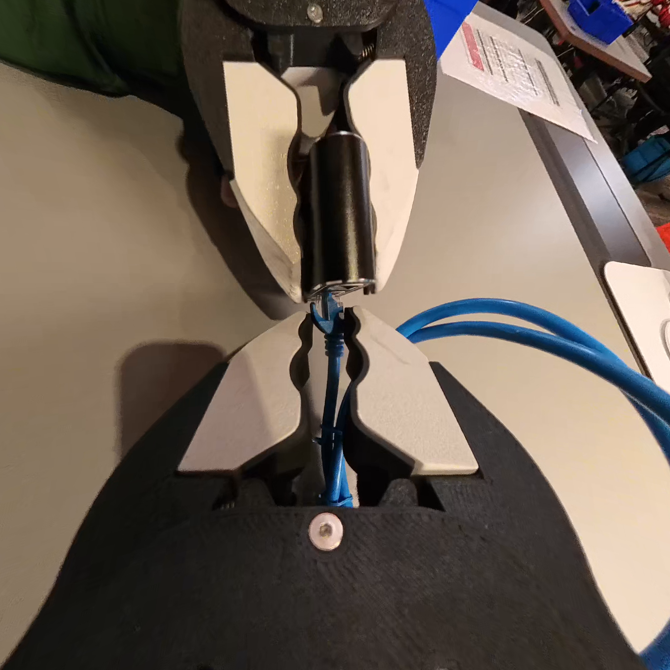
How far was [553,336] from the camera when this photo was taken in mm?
91

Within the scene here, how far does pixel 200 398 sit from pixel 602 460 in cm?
29.1

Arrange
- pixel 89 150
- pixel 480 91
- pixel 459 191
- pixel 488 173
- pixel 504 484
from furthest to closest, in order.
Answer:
pixel 480 91, pixel 488 173, pixel 459 191, pixel 89 150, pixel 504 484

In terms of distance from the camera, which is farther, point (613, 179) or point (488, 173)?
point (613, 179)

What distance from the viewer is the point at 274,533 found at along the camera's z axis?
1.96 inches

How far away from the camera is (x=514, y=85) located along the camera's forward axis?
418 millimetres

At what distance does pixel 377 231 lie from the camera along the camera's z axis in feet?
0.404

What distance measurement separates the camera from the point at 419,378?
0.291 ft

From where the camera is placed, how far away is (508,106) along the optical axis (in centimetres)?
39.0

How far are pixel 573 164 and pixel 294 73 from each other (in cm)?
45.0

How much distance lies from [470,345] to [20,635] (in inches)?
10.35

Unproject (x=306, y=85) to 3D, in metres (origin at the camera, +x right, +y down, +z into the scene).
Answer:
(-0.013, -0.115, 0.130)

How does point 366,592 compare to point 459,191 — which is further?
point 459,191

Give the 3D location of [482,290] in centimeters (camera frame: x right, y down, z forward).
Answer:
(12.5, -3.9, 24.5)

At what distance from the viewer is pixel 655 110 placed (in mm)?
2506

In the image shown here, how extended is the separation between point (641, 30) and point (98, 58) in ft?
18.577

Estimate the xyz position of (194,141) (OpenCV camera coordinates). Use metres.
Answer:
(-0.099, -0.136, 0.198)

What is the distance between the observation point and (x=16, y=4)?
14.7cm

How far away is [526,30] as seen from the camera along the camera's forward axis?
52.4 centimetres

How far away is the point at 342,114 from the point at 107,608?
0.155 meters

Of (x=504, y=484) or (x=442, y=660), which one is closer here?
(x=442, y=660)

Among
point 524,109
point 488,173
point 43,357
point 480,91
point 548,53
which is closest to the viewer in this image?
point 43,357

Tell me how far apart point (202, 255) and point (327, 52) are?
11.6cm
